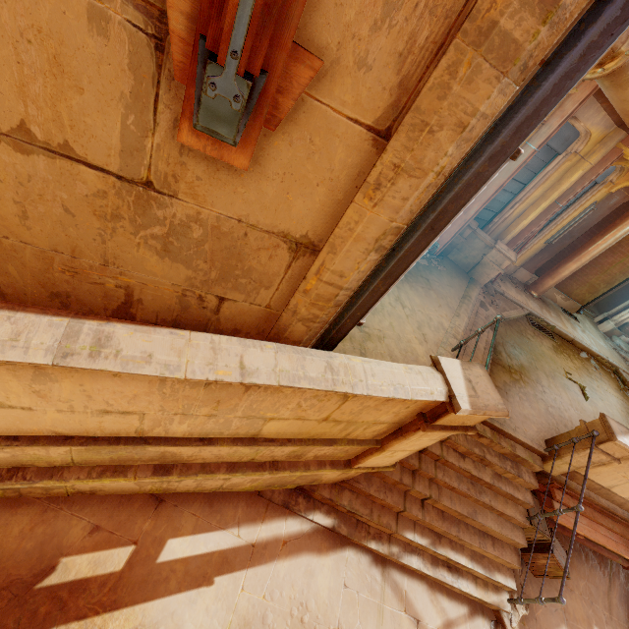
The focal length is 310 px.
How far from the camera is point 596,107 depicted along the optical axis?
6.03 metres

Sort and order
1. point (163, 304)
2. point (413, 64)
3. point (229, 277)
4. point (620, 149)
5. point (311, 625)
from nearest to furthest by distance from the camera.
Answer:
1. point (413, 64)
2. point (229, 277)
3. point (163, 304)
4. point (311, 625)
5. point (620, 149)

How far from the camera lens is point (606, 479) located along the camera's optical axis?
608cm

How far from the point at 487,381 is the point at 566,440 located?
14.4 feet

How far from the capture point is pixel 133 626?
3.13 meters

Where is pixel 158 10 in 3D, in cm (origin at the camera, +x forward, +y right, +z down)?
(109, -54, -105)

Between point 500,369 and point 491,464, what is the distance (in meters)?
2.37

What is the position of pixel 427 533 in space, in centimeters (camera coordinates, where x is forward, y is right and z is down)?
(525, 188, 365)

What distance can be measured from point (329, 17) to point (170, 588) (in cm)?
498

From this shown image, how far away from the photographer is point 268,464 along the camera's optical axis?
3.51 m

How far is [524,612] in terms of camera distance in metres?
5.45

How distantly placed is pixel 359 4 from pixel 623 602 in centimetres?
1250

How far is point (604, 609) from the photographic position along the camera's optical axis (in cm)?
712

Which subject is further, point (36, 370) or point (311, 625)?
point (311, 625)

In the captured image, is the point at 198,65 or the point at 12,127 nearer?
the point at 198,65

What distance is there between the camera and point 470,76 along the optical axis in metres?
1.20

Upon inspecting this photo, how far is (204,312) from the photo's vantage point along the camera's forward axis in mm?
2248

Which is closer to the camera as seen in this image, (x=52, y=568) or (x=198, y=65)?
(x=198, y=65)

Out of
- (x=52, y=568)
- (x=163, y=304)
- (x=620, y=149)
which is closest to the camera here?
(x=163, y=304)

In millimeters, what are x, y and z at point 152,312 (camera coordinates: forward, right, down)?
(2211, -1137, -17)

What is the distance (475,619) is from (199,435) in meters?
5.85

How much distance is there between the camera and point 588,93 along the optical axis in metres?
5.35

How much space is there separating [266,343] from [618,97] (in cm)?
624
